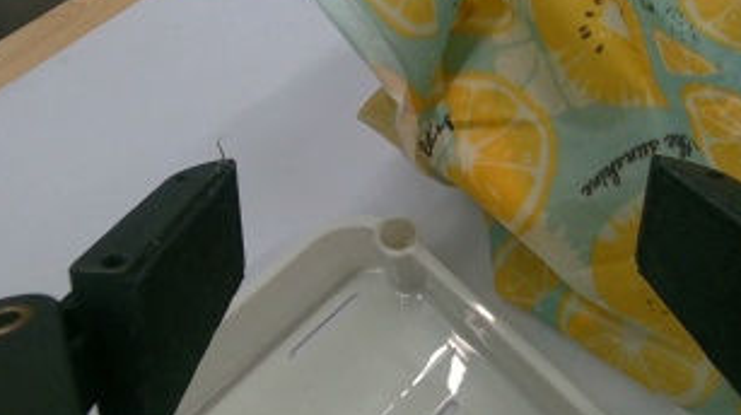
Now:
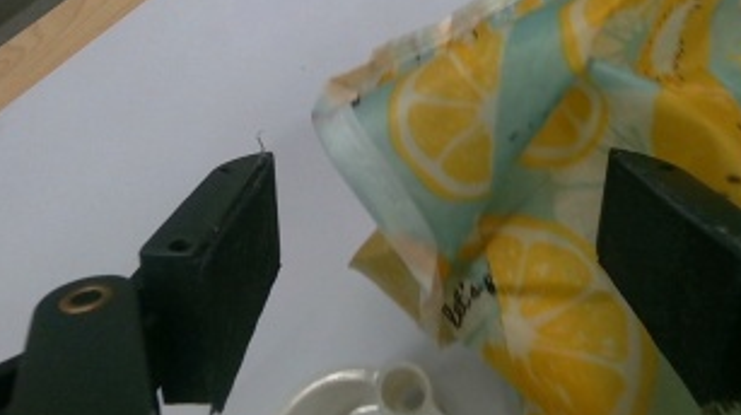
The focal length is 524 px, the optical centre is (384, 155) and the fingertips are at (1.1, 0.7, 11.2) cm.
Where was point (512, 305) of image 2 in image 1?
[464, 135]
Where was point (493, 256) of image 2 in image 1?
[451, 101]
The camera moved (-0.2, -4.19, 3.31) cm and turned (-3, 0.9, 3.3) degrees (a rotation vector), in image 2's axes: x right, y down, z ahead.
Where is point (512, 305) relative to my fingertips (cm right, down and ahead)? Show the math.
Same point in image 1: (464, 135)
Lens distortion: small
With the camera's turn undone = (464, 135) rotated by (3, -0.9, -3.3) degrees = (454, 103)
Parallax in y = 103 - 305 = -202 px
Pixels from centre = 103 - 155 = -52 px
Depth = (focal length * move down - pixels from centre * move ahead) / parallax = (524 * (-4.19) - (-52) * 3.31) / (-202) = (-2195.56 - (-172.12)) / (-202) = -2023.44 / (-202) = 10.0 cm
Right of the camera = (x - centre x) * depth / focal length = (512 - 384) * 10.0 / 524 = 2.4 cm
Down from the camera = (y - centre y) * depth / focal length = (305 - 155) * 10.0 / 524 = 2.9 cm
Offset = (right, down, depth) - fingertips = (2.4, 2.9, 10.0) - (1.1, 0.7, 11.2) = (1.3, 2.2, -1.2) cm
Between the fingers? maybe
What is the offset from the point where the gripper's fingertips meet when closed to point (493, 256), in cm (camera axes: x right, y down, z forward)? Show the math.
Same point in image 1: (451, 101)
Lens distortion: small
With the camera's turn undone = (451, 101) rotated by (3, -0.9, -3.3) degrees = (439, 70)
Parallax in y = 70 - 256 = -186 px
Pixels from centre = 70 - 155 = -85 px
Depth = (focal length * move down - pixels from centre * move ahead) / parallax = (524 * (-4.19) - (-85) * 3.31) / (-186) = (-2195.56 - (-281.35)) / (-186) = -1914.21 / (-186) = 10.3 cm
Right of the camera = (x - centre x) * depth / focal length = (493 - 384) * 10.3 / 524 = 2.1 cm
Down from the camera = (y - centre y) * depth / focal length = (256 - 155) * 10.3 / 524 = 2.0 cm
Offset = (right, down, depth) - fingertips = (2.1, 2.0, 10.3) - (1.1, 0.7, 11.2) = (1.0, 1.3, -0.9) cm
Between the fingers? yes
